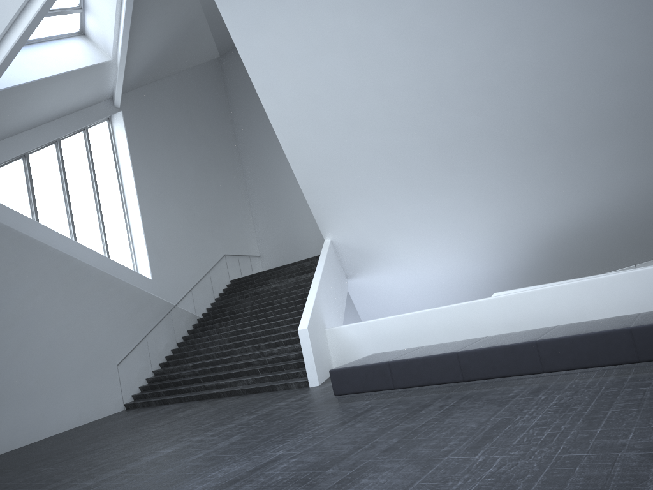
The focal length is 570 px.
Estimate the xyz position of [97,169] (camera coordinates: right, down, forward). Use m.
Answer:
(-7.39, -2.44, 18.27)

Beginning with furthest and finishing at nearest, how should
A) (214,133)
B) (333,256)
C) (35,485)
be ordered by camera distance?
(214,133), (333,256), (35,485)

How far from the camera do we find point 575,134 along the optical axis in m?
11.4

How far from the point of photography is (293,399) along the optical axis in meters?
10.9

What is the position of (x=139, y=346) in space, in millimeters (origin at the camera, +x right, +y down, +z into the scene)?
(-5686, 3090, 17181)

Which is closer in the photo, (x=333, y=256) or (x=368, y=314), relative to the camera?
(x=333, y=256)

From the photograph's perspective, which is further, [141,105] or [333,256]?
[141,105]

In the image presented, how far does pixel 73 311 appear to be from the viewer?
15.0m

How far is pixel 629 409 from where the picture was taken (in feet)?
18.0

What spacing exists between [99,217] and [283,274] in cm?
666

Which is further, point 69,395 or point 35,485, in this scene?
point 69,395

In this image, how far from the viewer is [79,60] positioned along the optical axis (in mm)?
15048

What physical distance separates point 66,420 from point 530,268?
501 inches

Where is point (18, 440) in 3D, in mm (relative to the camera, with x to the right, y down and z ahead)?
(-6878, 4360, 12616)

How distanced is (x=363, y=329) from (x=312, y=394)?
2.85 m

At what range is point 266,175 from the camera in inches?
1040

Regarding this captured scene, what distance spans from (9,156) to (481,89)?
453 inches

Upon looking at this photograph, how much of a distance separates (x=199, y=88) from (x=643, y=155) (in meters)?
18.9

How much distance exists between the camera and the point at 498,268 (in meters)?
16.1

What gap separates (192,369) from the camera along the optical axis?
16.5 metres

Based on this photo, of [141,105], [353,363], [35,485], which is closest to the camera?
[35,485]

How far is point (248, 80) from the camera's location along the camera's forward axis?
88.1ft

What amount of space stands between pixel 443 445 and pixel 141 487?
3.54 metres
